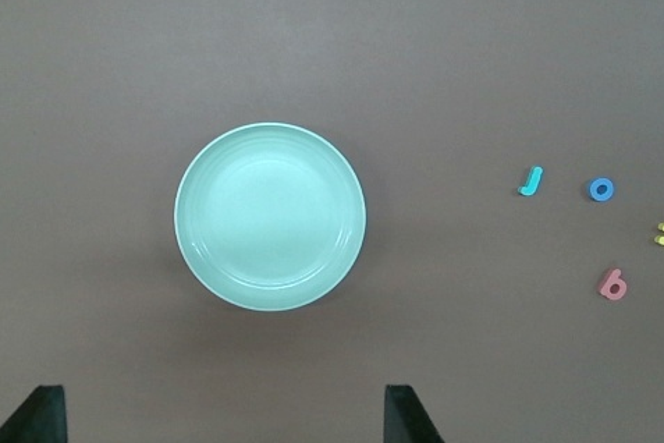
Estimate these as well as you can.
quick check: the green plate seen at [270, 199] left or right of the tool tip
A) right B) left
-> A
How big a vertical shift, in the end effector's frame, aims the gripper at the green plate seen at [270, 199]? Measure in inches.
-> 0.7 inches up
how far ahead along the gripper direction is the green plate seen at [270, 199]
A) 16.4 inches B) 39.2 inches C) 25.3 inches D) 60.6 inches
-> A
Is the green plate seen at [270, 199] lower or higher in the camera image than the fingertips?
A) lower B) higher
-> B
